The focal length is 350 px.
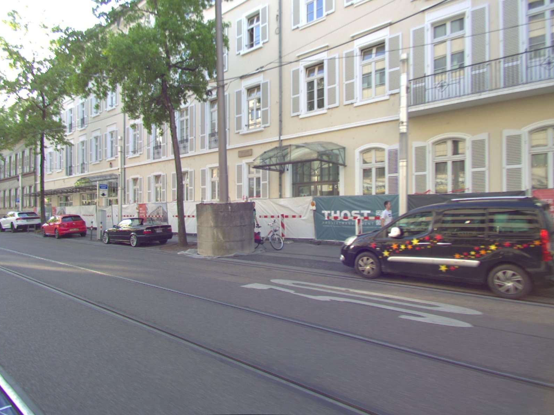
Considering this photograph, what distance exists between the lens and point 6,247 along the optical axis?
14.7 m

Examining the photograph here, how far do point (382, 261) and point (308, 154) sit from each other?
8570mm

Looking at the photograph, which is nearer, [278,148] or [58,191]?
[278,148]

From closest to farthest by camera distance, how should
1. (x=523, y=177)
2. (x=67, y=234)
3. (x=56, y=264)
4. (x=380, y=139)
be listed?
(x=56, y=264), (x=523, y=177), (x=380, y=139), (x=67, y=234)

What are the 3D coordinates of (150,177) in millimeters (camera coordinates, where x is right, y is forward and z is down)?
(-8852, 23527, -2009)

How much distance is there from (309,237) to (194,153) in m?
9.65

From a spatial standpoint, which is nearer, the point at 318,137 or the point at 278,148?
the point at 318,137

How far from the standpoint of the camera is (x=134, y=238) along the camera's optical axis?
49.9 feet

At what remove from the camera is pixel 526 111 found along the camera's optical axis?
11.1m

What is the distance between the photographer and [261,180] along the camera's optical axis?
56.9 ft

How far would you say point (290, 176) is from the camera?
16.5 m

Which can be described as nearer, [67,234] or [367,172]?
[367,172]

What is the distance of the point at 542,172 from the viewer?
36.1 feet

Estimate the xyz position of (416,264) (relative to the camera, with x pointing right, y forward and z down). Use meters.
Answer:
(2.89, 7.43, 1.15)

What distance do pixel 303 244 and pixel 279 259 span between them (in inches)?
148

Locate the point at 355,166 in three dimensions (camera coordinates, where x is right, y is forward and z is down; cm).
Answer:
(316, 1440, -163)

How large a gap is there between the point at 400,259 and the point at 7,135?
1083 inches

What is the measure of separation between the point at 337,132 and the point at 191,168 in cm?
986

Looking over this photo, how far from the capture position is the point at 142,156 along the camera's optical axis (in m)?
24.3

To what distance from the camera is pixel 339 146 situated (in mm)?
14748

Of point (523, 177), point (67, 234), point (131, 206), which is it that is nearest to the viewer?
point (523, 177)

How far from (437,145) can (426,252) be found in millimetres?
6519

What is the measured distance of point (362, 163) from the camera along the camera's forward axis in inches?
566
